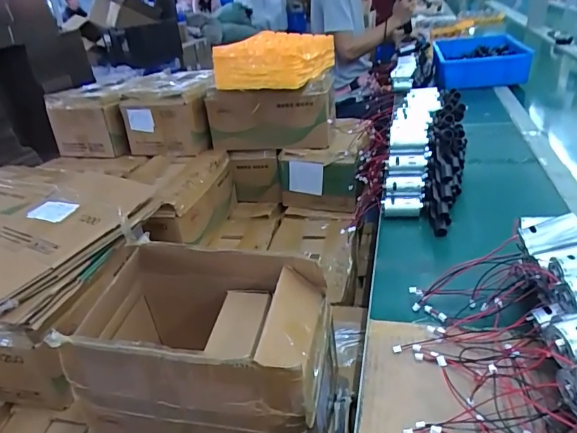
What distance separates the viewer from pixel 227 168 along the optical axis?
128.7cm

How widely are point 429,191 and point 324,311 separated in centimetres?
26.9

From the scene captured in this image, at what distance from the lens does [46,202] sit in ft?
2.870

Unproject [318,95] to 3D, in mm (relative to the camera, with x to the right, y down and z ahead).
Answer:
(82, -332, 1188)

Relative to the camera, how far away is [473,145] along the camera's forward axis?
0.977 m

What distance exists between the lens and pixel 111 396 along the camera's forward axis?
57.4 cm

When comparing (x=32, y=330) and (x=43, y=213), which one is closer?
(x=32, y=330)

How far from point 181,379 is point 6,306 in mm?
320

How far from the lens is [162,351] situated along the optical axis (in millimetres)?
517

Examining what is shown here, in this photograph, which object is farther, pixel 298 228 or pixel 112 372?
pixel 298 228

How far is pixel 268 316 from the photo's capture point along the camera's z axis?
23.76 inches

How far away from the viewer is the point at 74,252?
761mm

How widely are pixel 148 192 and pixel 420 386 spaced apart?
2.213 feet

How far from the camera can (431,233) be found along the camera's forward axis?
69.0 centimetres

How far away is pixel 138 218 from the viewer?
0.874 meters

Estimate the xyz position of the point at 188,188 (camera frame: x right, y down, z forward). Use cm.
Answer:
(-24.9, -7.1, 107.5)

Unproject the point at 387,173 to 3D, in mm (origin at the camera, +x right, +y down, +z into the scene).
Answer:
(170, -74, 743)

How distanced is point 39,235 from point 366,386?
656mm

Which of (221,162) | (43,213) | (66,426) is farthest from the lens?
(221,162)

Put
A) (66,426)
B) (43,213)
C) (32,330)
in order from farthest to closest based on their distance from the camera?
(43,213)
(66,426)
(32,330)

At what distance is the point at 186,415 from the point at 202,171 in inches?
30.12

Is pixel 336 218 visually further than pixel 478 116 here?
Yes

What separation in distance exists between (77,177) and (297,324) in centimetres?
68.6
